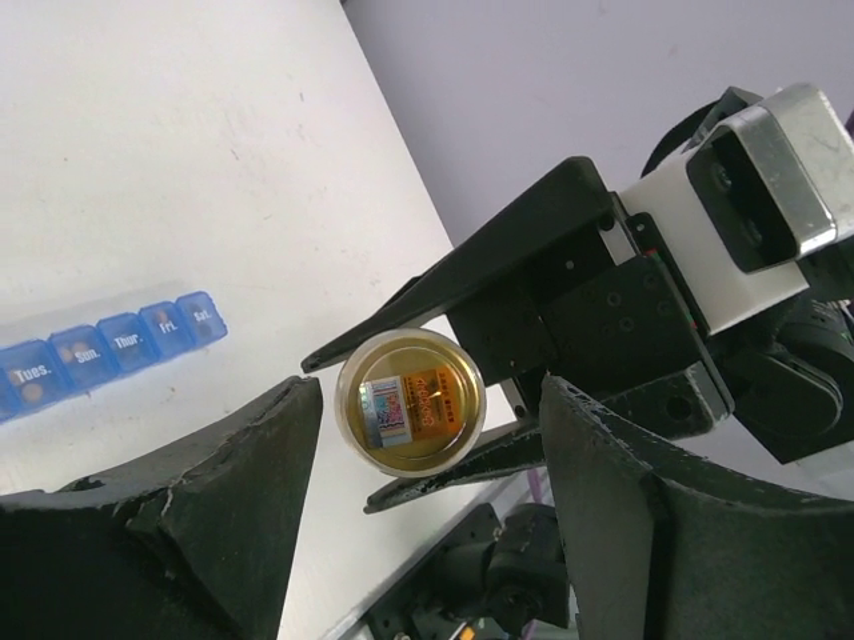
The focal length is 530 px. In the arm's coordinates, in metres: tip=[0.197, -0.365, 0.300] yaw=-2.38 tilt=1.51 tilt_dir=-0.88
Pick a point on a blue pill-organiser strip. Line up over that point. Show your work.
Blue pill-organiser strip: pixel (43, 372)
Going straight down, the gripper lands at: (427, 388)
Error right in the image ≈ -0.061 m
Error up in the image ≈ 0.077 m
Image right, in the arm's axes = (cos(yaw), sin(yaw)) = (cos(-2.38), sin(-2.38)) = (-0.724, -0.690)
Image up, in the arm's axes = (-sin(yaw), cos(yaw)) = (0.690, -0.724)
Move = error right × image right + error up × image up = -0.061 × (-0.724, -0.690) + 0.077 × (0.690, -0.724) = (0.097, -0.014) m
Goal = tip + move = (0.197, -0.365) + (0.097, -0.014) = (0.294, -0.379) m
Length of the move = √(0.097² + (-0.014)²) = 0.098 m
Already lined up (within 0.02 m)? 0.098 ≥ 0.02, so no
